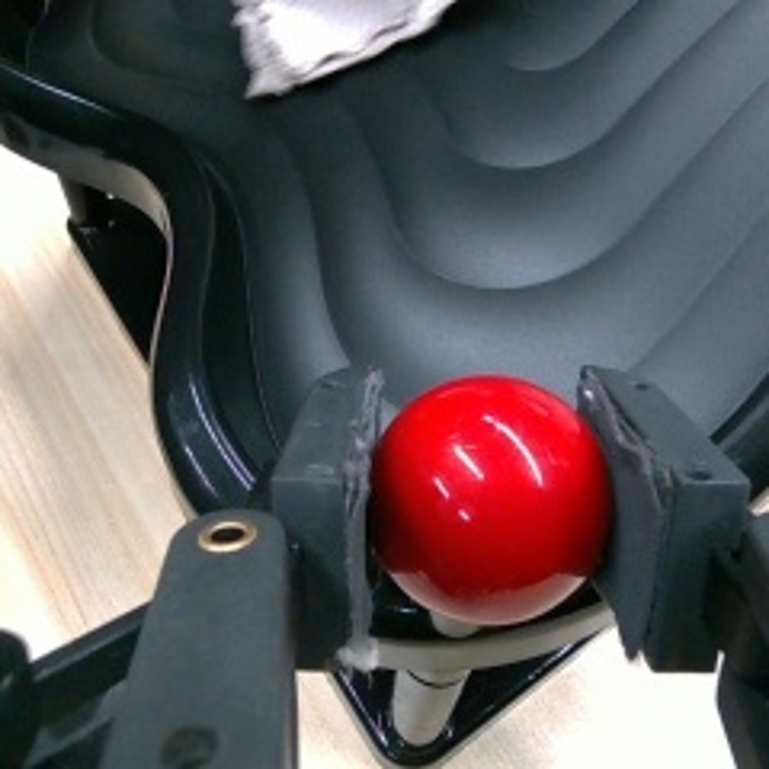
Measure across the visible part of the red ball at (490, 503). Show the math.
True size ≈ 3.1 cm
Opposite edges: (490, 376), (490, 623)
Size in the image = 623 - 376 = 247 px
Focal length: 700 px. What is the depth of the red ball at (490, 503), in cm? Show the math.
Depth = focal length · true size / size in the image = 700 · 3.1 / 247 = 8.8 cm
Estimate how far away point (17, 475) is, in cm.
24.5
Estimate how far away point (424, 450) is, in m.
0.086
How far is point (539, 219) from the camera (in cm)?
15.6
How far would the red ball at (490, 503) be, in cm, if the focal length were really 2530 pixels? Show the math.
Depth = focal length · true size / size in the image = 2530 · 3.1 / 247 = 31.8 cm
